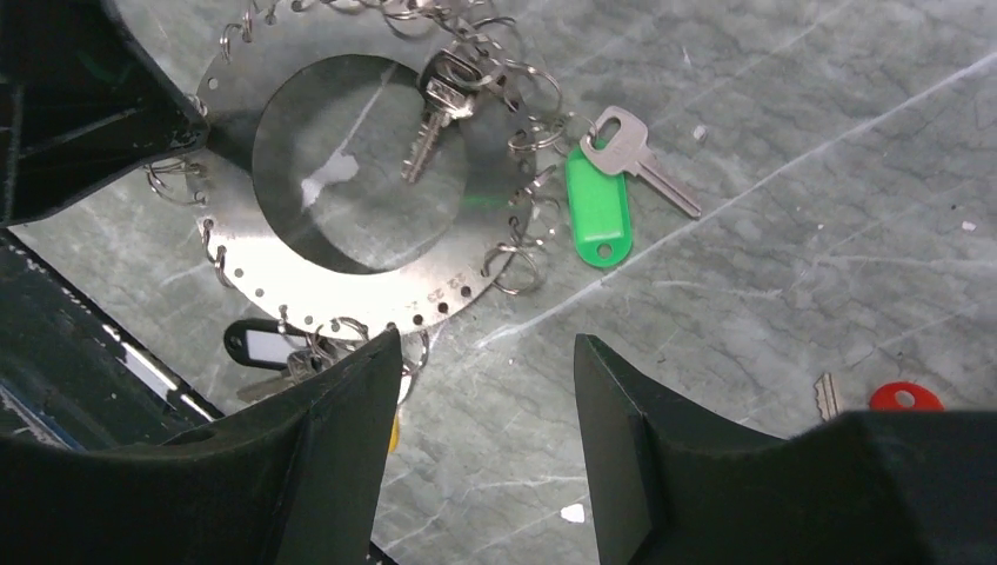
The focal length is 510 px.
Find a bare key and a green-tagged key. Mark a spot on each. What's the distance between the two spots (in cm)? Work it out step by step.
Bare key: at (624, 158), depth ≈ 19.4 cm
Green-tagged key: at (596, 188), depth ≈ 19.6 cm
Difference across the image ≈ 1.5 cm
Depth difference = 19.6 − 19.4 = 0.2 cm
Total distance = √(difference across the image² + depth difference²) = √(1.5² + 0.2²) = 1.5 cm
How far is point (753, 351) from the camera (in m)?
0.195
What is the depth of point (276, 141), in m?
0.219
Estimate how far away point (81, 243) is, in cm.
24.4
